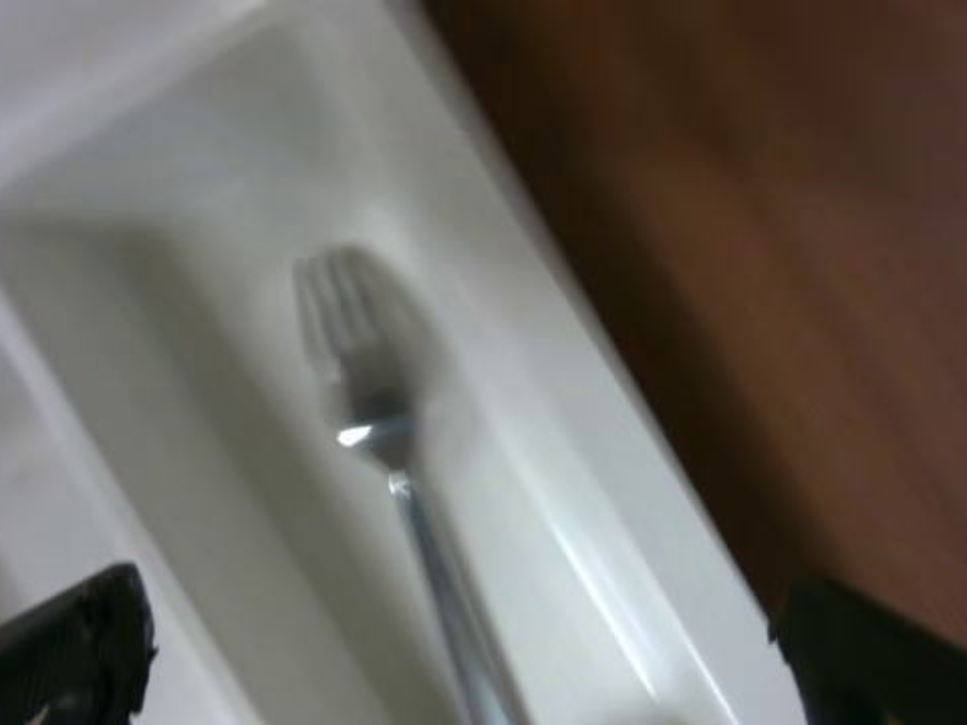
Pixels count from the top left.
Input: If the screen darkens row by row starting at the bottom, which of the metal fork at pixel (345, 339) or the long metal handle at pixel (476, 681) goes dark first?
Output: the long metal handle
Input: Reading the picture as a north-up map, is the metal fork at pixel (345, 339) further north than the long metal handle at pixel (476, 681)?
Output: yes
